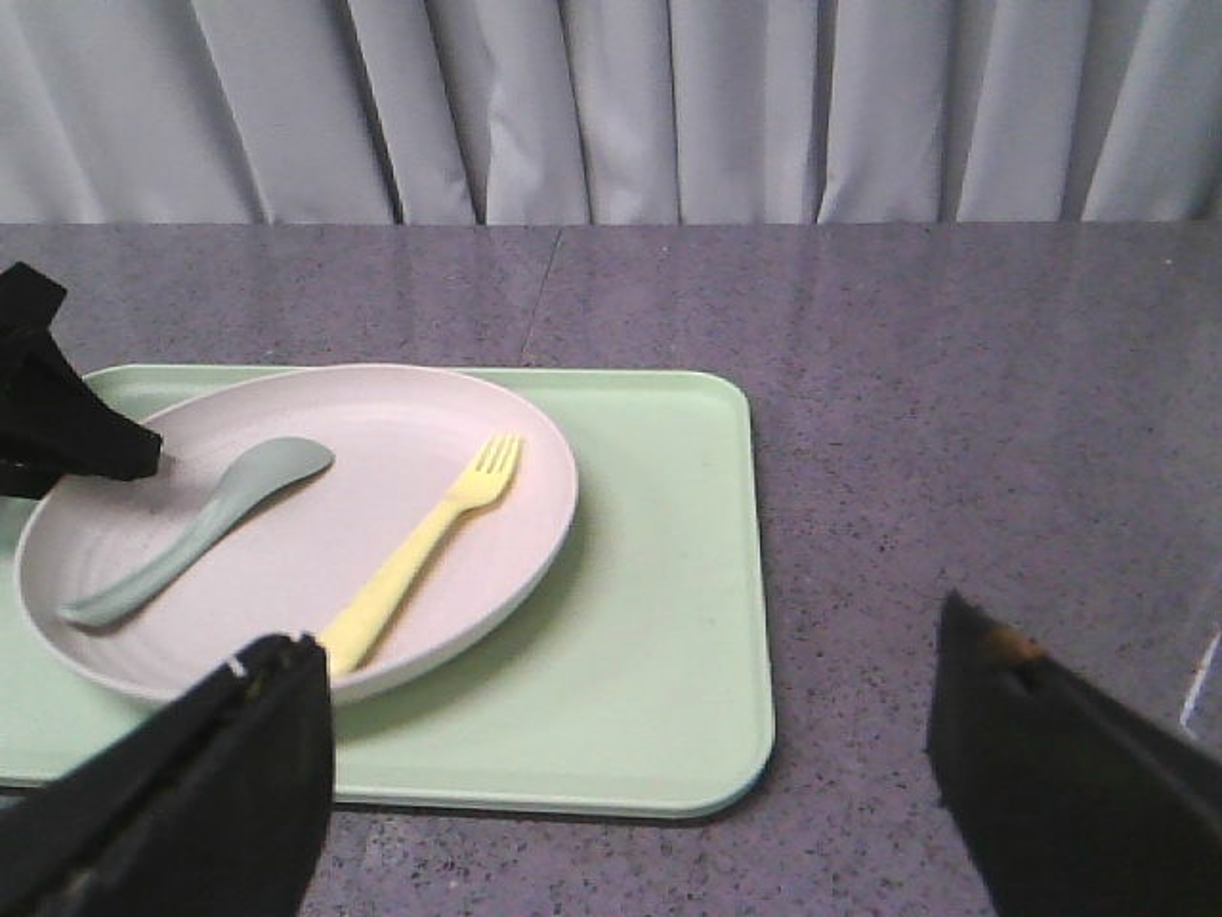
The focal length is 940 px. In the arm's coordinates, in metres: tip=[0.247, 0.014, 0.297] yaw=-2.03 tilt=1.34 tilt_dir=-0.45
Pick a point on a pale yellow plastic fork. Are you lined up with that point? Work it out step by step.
Pale yellow plastic fork: pixel (422, 551)
Going straight down, the gripper lands: below the picture
Error right in the picture ≈ -0.095 m
Error up in the picture ≈ 0.233 m
Picture right, in the arm's axes = (cos(yaw), sin(yaw)) = (cos(-2.03), sin(-2.03)) = (-0.443, -0.896)
Picture up, in the arm's axes = (-sin(yaw), cos(yaw)) = (0.896, -0.443)
Move = error right × picture right + error up × picture up = -0.095 × (-0.443, -0.896) + 0.233 × (0.896, -0.443) = (0.251, -0.018) m
New position = tip + move = (0.247, 0.014) + (0.251, -0.018) = (0.498, -0.004) m
Length of the move = √(0.251² + (-0.018)²) = 0.252 m
Lined up (within 0.02 m)? 0.252 ≥ 0.02, so no
